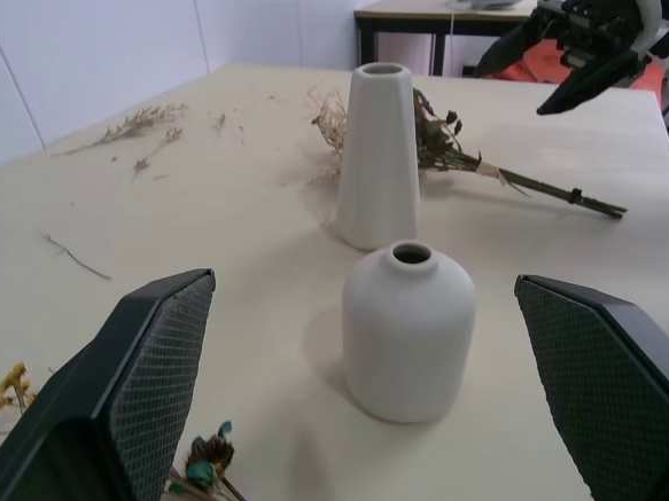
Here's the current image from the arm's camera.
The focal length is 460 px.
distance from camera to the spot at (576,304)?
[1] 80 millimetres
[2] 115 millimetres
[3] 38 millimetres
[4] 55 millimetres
1
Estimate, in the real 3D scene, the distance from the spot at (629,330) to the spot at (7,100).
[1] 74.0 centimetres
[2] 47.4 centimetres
1
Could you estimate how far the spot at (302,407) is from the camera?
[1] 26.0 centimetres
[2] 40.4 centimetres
1
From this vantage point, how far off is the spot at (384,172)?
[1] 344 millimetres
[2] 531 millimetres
1
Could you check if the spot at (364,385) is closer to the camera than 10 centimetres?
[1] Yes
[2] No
2
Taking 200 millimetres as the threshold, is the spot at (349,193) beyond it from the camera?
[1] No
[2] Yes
2
